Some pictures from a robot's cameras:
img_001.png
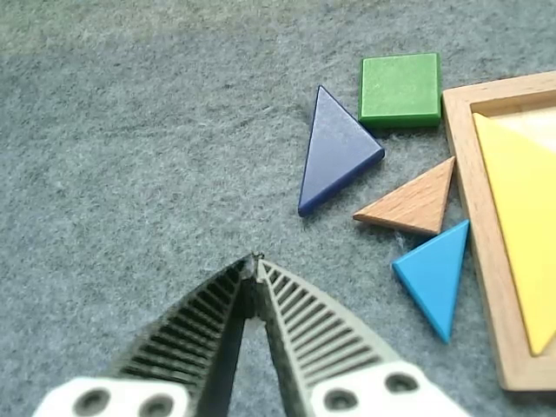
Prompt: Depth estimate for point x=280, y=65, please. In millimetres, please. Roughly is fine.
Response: The depth is 208 millimeters.

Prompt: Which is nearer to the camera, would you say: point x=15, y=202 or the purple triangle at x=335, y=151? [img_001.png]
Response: The purple triangle at x=335, y=151 is the nearer one.

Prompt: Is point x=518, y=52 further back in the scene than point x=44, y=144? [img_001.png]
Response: No.

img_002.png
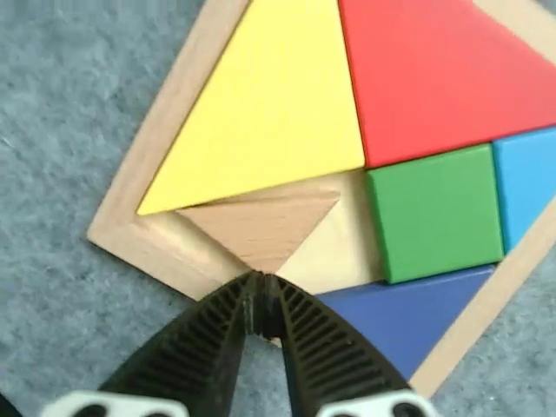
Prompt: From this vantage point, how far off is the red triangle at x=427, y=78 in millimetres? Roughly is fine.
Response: Approximately 104 millimeters.

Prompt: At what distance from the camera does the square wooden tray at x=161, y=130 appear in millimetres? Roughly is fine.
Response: Somewhere near 111 millimeters.

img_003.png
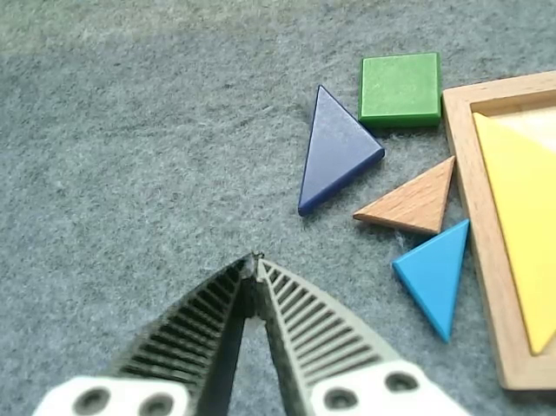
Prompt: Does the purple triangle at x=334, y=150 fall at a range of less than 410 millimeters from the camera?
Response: Yes.

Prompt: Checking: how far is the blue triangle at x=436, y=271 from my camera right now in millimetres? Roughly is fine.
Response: Its depth is about 146 millimeters.

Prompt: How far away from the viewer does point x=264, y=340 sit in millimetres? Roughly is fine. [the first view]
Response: It's roughly 162 millimeters from the lens.

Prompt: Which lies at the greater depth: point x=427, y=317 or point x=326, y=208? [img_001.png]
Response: point x=326, y=208

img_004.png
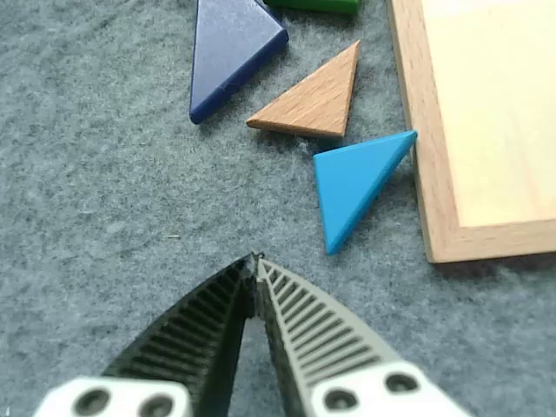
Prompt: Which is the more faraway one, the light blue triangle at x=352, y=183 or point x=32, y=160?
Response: I'd go with point x=32, y=160.

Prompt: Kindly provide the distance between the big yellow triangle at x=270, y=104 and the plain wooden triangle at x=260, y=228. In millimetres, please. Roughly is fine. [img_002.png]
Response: 35 millimeters or so.

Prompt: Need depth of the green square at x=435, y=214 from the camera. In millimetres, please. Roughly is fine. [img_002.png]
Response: About 114 millimeters from the camera.

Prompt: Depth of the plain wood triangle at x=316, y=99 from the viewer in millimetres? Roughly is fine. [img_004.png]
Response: I'd estimate 132 millimeters.

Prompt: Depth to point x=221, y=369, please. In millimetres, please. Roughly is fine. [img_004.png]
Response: Roughly 92 millimeters.

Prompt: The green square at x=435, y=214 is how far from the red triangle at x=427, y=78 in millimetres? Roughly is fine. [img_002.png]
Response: Straight line: 38 millimeters.

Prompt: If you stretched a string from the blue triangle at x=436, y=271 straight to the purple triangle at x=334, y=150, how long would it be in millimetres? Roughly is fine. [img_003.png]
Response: About 65 millimeters.

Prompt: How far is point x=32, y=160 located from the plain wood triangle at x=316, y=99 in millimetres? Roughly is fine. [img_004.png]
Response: I'd say 114 millimeters.

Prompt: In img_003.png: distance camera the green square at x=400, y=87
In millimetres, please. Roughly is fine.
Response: The depth is 175 millimeters.

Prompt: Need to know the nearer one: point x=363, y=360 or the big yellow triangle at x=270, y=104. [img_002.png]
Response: It looks like point x=363, y=360 is nearer.

